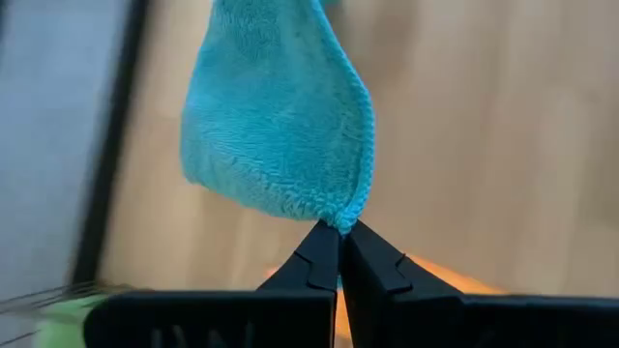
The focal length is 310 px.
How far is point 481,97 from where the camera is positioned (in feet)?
1.057

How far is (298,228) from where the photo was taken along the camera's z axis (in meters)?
0.332

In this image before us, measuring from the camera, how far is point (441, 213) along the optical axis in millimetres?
321

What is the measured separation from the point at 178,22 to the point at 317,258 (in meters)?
0.370

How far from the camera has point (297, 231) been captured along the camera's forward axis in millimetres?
332

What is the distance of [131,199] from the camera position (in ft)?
1.137

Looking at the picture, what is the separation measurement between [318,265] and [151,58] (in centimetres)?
36.9

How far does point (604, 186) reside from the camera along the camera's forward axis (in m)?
0.309

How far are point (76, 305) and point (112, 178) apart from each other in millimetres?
132

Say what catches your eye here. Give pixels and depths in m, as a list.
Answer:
- teal towel (343,217): 0.097 m

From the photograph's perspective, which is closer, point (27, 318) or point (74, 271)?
point (27, 318)

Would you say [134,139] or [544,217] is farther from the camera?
[134,139]

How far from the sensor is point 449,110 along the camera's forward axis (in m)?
0.324

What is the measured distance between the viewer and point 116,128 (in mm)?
340

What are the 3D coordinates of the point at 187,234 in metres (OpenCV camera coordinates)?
(-0.136, 0.063, 0.341)

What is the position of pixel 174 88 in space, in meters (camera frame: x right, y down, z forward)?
(-0.154, -0.098, 0.347)

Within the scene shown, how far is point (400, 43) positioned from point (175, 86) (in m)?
0.250
